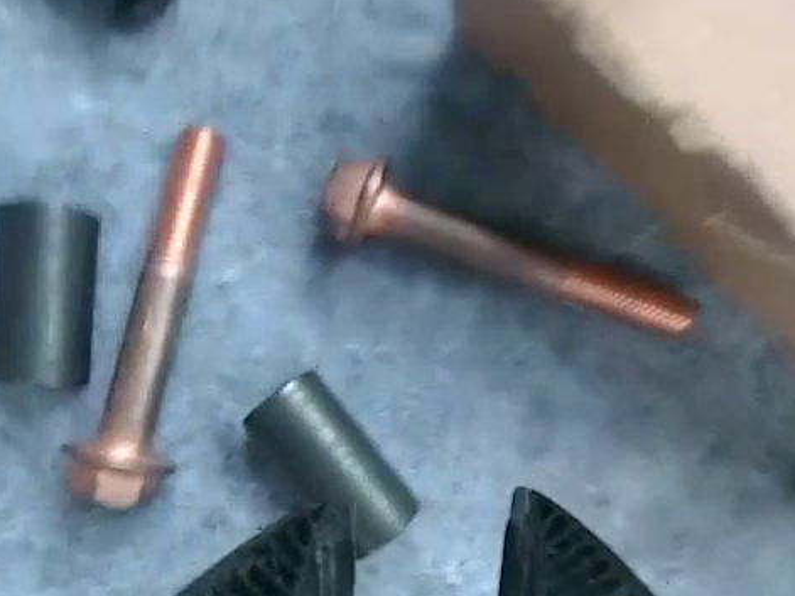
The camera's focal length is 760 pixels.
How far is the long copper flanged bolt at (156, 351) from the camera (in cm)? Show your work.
True size ≈ 6.1 cm
Endpoints: (99, 505), (212, 203)
Size in the image = √((212 - 99)² + (505 - 203)²) = 322 px
Depth = focal length × true size / size in the image = 760 × 6.1 / 322 = 14.4 cm
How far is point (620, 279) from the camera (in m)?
0.147
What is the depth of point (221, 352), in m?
0.152
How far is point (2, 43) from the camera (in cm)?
15.2
